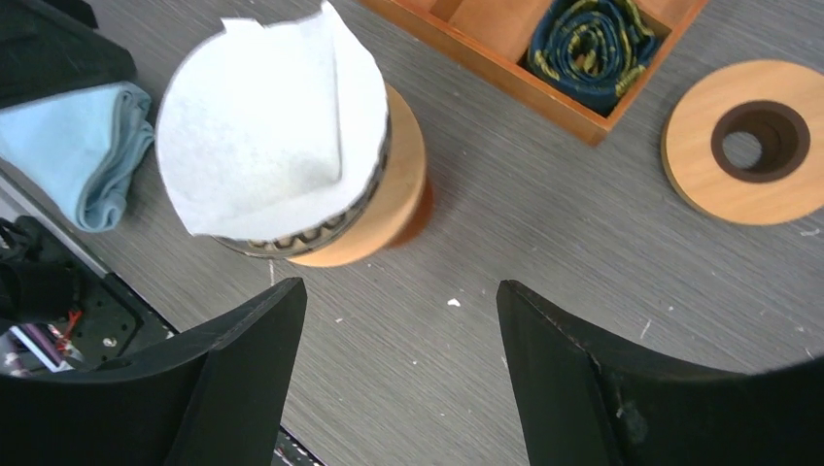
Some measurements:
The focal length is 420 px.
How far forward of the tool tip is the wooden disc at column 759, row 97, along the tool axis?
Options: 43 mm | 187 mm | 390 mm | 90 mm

187 mm

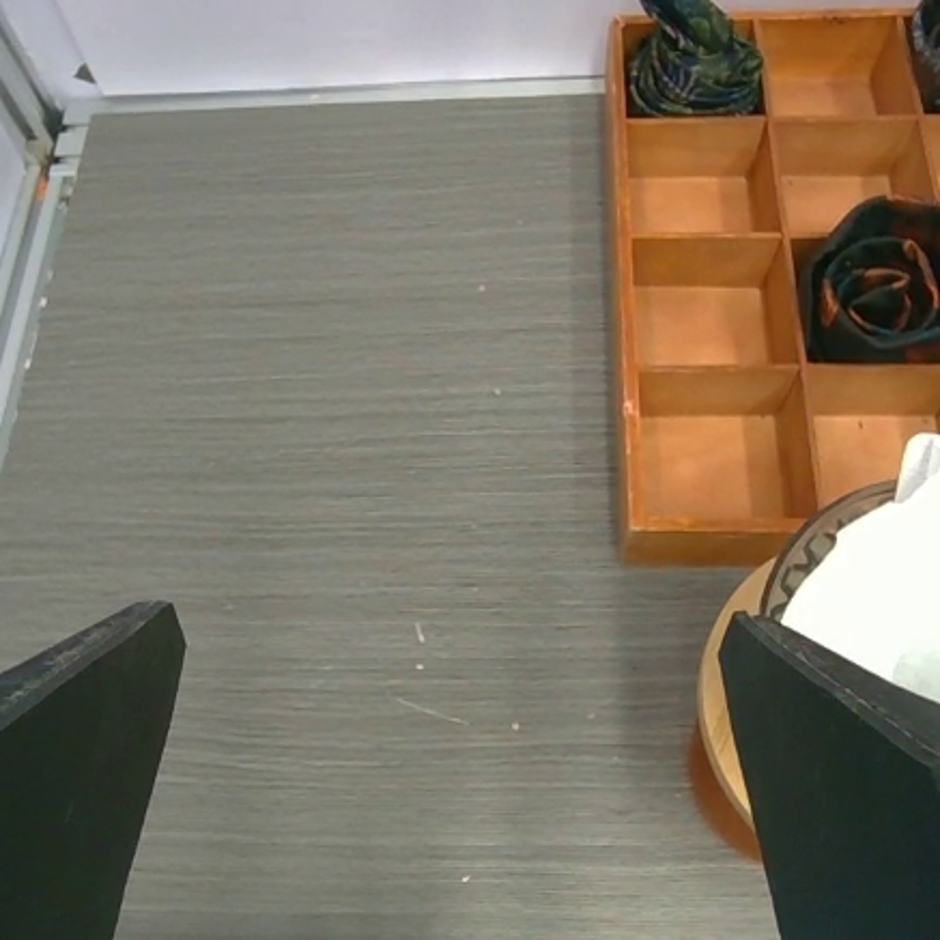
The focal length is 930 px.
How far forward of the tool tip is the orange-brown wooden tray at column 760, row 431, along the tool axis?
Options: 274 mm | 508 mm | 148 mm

274 mm

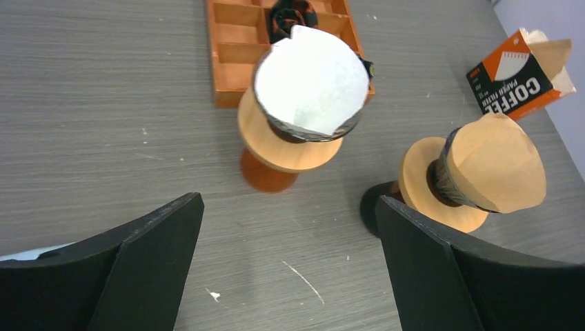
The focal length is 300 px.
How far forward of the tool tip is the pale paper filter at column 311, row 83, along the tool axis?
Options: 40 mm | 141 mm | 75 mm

141 mm

